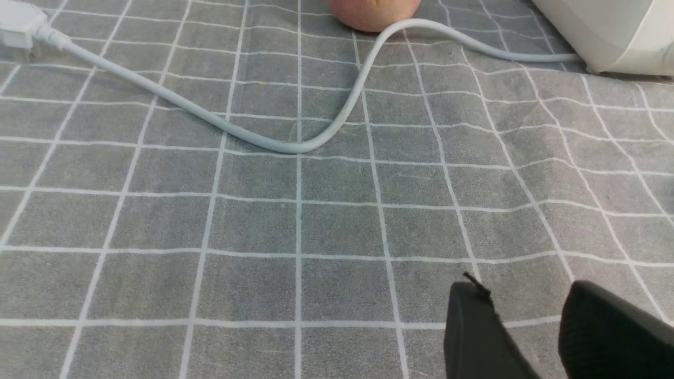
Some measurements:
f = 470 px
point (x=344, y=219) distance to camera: 0.271 metres
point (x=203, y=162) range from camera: 0.285 metres
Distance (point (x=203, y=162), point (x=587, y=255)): 0.231 metres
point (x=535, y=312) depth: 0.244 metres
